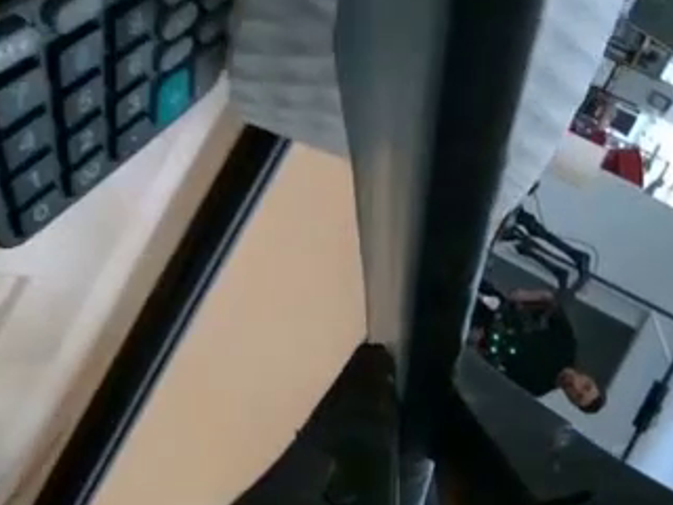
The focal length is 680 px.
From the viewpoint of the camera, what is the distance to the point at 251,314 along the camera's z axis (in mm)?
533

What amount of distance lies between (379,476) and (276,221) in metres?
0.419

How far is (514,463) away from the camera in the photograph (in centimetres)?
6.6

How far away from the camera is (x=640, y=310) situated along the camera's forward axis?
3552 millimetres

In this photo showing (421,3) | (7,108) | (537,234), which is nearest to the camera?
(421,3)

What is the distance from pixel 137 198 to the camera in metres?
0.293

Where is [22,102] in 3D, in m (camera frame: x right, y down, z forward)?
(-0.080, -0.038, 0.176)

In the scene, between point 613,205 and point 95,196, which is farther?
point 613,205

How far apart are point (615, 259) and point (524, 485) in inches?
151.31

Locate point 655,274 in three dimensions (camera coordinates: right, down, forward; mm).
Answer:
(1666, 116, 3587)

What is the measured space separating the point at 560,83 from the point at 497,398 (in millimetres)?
169

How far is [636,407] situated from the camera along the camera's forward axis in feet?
11.609

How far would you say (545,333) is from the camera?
3.385 meters

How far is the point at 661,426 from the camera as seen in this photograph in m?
3.524

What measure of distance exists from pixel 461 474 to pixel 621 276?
151.03 inches

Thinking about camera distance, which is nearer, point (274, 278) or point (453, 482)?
point (453, 482)

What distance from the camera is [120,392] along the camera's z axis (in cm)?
34.3
